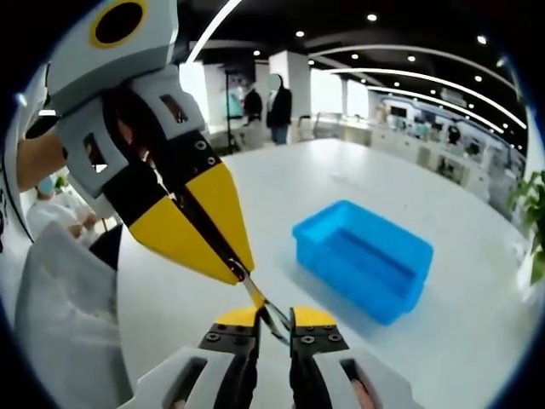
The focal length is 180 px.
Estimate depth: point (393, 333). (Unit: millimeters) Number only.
137
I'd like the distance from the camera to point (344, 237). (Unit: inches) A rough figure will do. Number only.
11
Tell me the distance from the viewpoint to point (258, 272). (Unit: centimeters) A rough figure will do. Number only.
23
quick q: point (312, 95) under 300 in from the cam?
yes
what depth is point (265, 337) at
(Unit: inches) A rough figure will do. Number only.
6
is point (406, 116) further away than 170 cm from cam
yes
